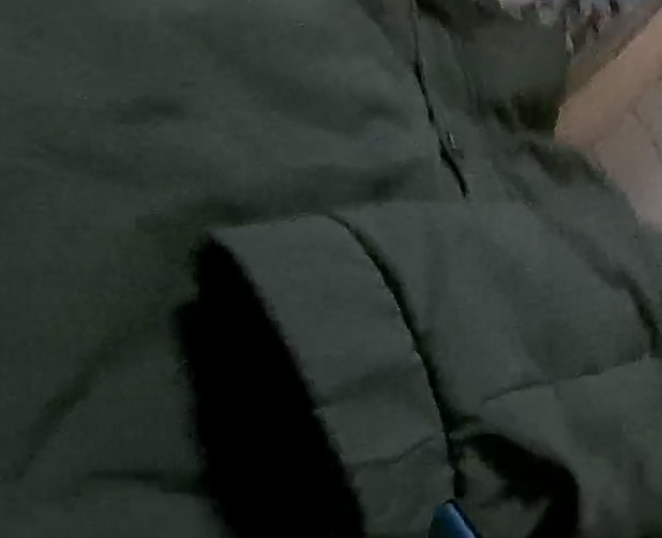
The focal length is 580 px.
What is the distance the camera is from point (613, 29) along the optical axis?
0.909m

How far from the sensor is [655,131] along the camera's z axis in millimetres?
974

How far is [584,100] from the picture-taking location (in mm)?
1045

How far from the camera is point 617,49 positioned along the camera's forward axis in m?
0.948

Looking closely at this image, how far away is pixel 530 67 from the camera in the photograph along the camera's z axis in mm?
381

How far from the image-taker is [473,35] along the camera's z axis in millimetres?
370

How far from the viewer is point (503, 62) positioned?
0.372 meters
